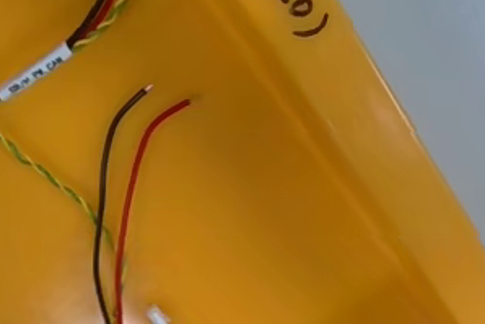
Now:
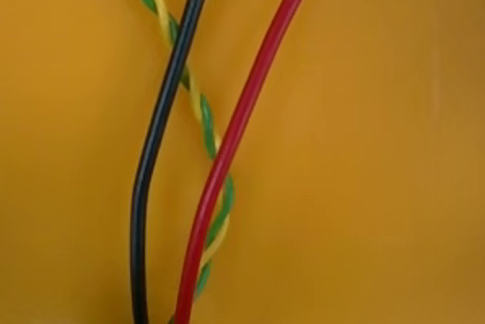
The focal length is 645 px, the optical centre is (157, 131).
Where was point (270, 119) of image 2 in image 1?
[131, 230]
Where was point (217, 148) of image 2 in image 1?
[113, 243]
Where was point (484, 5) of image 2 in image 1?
[202, 181]
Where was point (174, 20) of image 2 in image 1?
[89, 204]
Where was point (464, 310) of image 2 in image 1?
[227, 286]
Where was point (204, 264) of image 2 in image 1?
[116, 285]
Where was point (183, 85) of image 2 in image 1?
[96, 223]
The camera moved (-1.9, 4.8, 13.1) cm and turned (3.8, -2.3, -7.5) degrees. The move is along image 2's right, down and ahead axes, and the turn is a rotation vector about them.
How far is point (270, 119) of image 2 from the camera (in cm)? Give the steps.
Same point in image 1: (131, 230)
Lens distortion: small
Corrected for the turn = (131, 230) rotated by (-3.8, 2.3, 7.5) degrees = (141, 271)
Parallax in y = 271 - 119 = 152 px
Pixels from centre = 271 - 131 = 140 px
Depth = (focal length * move down - pixels from centre * move ahead) / parallax = (645 * 4.8 - 140 * 13.1) / 152 = (3096 - 1834) / 152 = 1262 / 152 = 8.3 cm
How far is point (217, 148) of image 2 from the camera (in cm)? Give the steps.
Same point in image 1: (113, 243)
Lens distortion: small
Corrected for the turn = (113, 243) rotated by (-3.8, 2.3, 7.5) degrees = (121, 282)
Parallax in y = 282 - 148 = 134 px
Pixels from centre = 282 - 131 = 151 px
Depth = (focal length * move down - pixels from centre * move ahead) / parallax = (645 * 4.8 - 151 * 13.1) / 134 = (3096 - 1978.1) / 134 = 1117.9 / 134 = 8.3 cm
